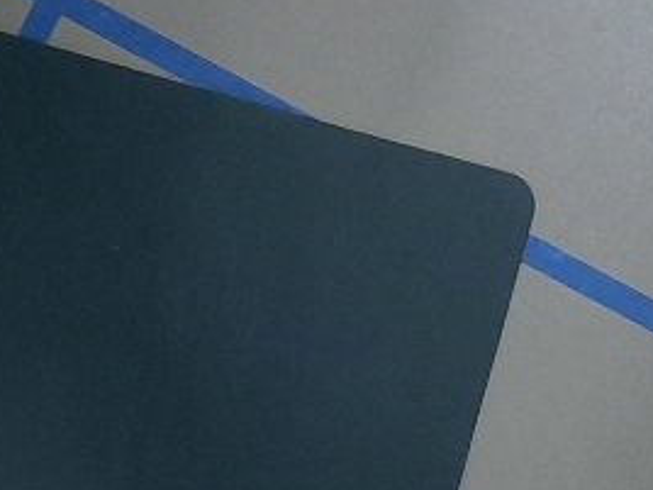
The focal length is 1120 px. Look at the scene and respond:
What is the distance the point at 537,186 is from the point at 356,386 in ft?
0.303

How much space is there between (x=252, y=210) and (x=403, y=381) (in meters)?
0.078

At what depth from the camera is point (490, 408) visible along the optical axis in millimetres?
387

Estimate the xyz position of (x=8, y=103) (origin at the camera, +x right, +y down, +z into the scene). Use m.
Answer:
(-0.107, -0.047, 0.383)

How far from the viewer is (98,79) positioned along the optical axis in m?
0.385

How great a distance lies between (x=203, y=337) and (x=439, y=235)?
8.8cm

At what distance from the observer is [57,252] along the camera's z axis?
381mm

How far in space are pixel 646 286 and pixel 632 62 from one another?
0.252 feet

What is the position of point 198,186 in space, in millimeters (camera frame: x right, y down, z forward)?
(-43, -20, 384)

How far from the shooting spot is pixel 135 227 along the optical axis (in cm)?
38.2

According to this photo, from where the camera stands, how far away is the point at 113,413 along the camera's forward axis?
37.9cm

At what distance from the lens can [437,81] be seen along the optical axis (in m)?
0.391

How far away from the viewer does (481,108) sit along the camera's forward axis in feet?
1.285

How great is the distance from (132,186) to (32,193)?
34 millimetres

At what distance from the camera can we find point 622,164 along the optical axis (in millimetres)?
393

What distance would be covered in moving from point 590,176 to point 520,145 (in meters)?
0.027

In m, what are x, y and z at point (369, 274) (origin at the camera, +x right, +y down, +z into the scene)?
(0.015, 0.010, 0.386)

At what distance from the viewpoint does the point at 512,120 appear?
1.286ft
